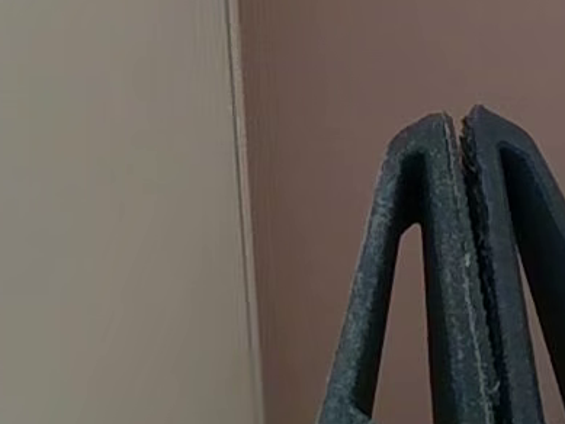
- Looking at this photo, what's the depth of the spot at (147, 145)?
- About 426mm.
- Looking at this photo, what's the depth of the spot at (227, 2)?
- About 539mm.
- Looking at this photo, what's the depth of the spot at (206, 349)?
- About 546mm.
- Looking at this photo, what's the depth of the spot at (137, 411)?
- About 438mm.
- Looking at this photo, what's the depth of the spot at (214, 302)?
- About 554mm.
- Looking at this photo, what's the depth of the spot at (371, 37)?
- About 621mm.
